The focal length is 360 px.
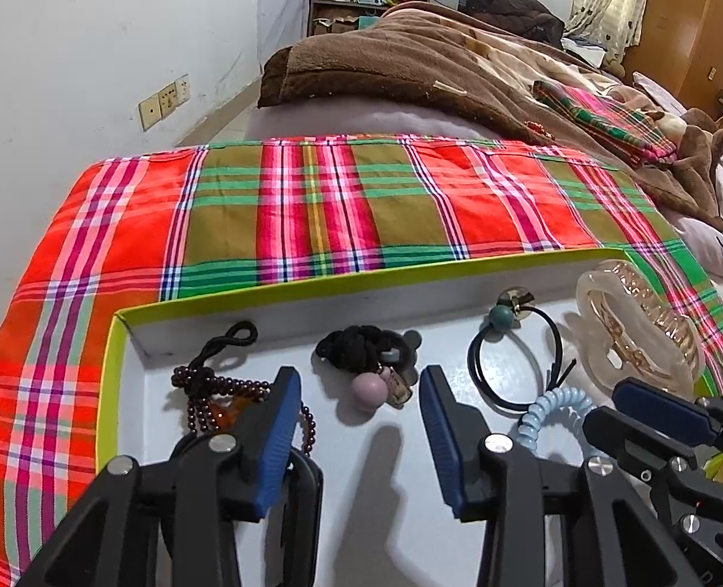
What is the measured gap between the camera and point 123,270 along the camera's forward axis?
0.163 meters

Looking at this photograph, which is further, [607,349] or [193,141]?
[193,141]

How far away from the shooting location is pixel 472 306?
17.1cm

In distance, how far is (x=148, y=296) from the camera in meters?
0.157

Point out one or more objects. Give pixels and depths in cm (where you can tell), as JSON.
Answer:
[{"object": "teal bead", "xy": [502, 317], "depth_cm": 16.4}, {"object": "brown blanket", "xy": [421, 60], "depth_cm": 38.6}, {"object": "plaid cloth", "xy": [316, 198], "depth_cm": 21.1}, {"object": "dark bead bracelet", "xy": [225, 391]}, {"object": "black band", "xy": [299, 522]}, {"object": "pink bead", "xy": [370, 392], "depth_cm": 13.3}]

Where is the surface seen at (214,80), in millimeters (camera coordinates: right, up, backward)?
(-533, 771, -1038)

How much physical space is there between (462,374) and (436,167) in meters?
0.165

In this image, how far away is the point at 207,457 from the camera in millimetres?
68

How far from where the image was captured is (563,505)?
62mm

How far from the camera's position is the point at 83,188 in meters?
0.197

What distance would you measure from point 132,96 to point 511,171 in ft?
3.088

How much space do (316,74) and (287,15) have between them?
1602 mm

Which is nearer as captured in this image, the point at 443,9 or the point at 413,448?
the point at 413,448

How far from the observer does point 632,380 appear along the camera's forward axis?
125 mm

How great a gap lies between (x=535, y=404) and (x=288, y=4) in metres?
1.974

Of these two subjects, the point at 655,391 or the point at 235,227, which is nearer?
the point at 655,391

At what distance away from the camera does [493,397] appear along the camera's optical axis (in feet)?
0.475

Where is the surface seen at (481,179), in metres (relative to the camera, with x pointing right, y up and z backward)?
(0.091, 0.086, -0.248)
